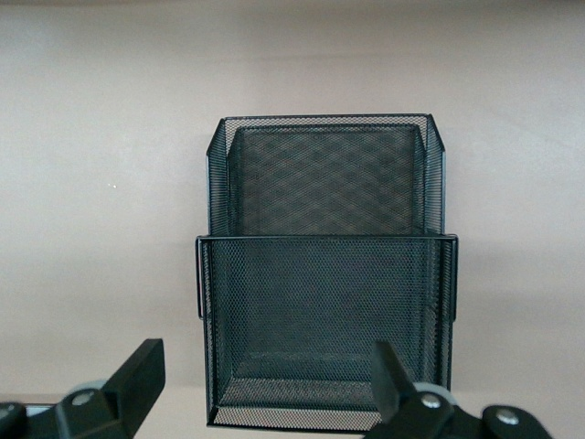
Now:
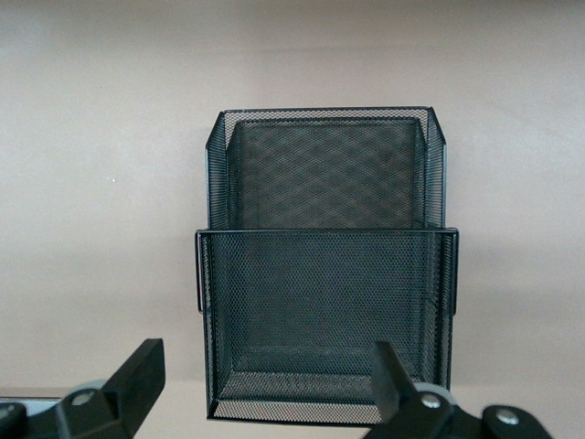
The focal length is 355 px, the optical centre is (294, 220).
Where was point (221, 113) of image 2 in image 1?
[222, 120]
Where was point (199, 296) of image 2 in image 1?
[200, 302]
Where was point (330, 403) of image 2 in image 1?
[330, 410]
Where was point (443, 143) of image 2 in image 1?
[442, 150]
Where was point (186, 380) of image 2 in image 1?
[185, 386]
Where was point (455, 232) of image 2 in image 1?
[454, 239]
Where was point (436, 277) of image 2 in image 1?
[436, 283]
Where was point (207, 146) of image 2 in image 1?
[207, 153]
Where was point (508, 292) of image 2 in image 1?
[508, 298]
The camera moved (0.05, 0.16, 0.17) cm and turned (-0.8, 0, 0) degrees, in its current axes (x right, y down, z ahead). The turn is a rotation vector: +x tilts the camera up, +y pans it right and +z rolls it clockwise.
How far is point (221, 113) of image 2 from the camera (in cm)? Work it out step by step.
In image 1: (222, 120)
Lens distortion: small
Without the rotation = (222, 120) rotated by (0.8, 0, 0) degrees = (222, 115)
Disparity in y = 115 - 113 = 2 px, too small to triangulate
Depth ≈ 40.8 cm
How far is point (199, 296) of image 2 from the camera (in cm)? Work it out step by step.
In image 1: (200, 302)
Lens distortion: small
Without the rotation = (200, 302) rotated by (0.8, 0, 0) degrees = (200, 297)
Disparity in x = 200 - 199 = 1 px, too small to triangulate
Depth ≈ 37.2 cm
